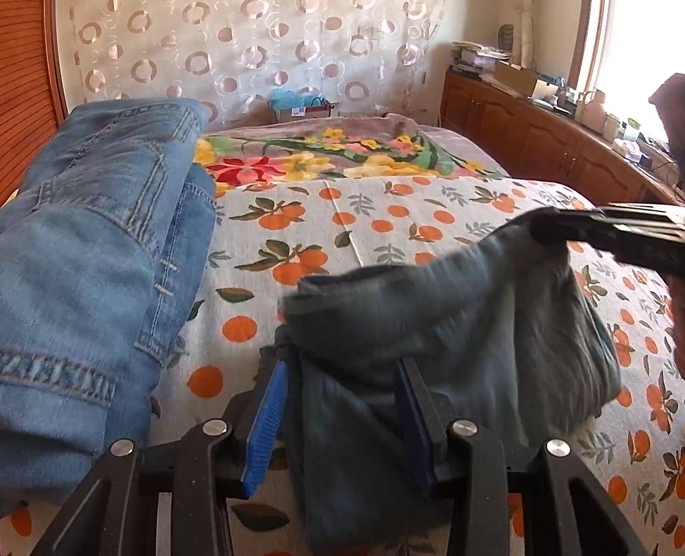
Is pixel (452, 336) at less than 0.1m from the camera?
no
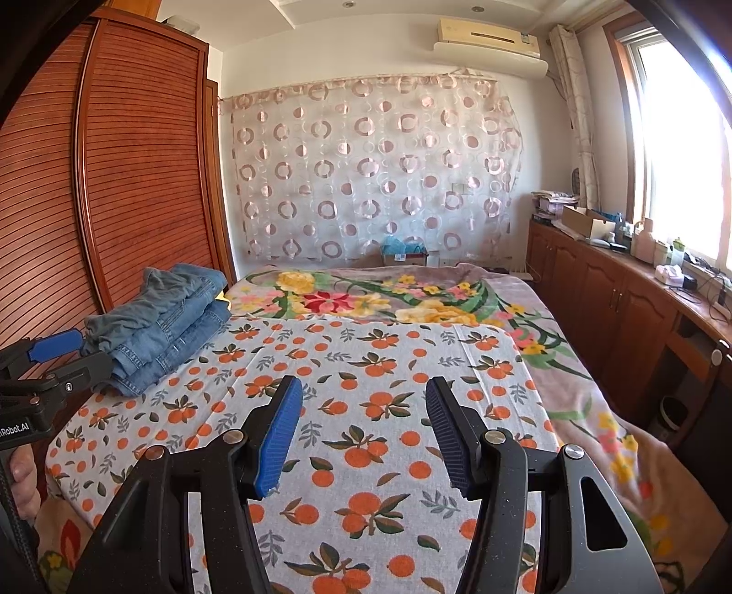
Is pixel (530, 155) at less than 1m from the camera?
no
